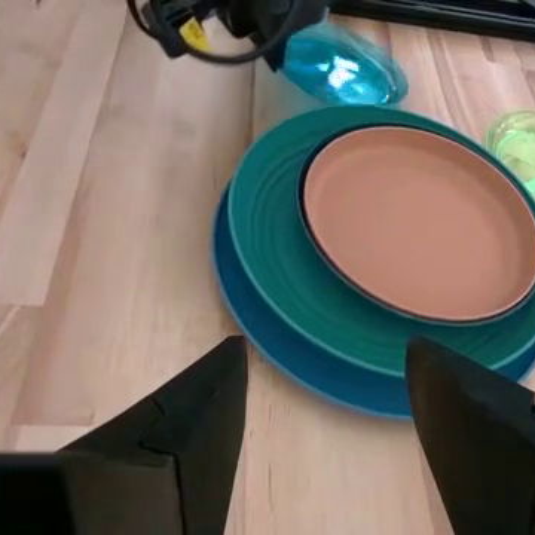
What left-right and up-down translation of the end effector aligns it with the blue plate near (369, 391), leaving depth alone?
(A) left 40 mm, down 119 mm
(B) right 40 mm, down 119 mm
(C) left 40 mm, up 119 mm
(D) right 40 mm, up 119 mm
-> (B)
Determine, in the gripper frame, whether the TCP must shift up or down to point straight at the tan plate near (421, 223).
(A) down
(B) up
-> (A)
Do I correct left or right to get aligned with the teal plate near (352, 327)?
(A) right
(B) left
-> (A)
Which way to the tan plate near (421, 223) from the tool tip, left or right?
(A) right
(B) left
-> (A)
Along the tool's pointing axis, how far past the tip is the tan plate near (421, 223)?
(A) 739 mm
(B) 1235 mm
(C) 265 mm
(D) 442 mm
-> (C)
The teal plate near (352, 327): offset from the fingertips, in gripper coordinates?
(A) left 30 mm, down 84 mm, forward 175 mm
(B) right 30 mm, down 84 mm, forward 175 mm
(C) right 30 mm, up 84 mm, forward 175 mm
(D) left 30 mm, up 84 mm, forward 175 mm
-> (B)
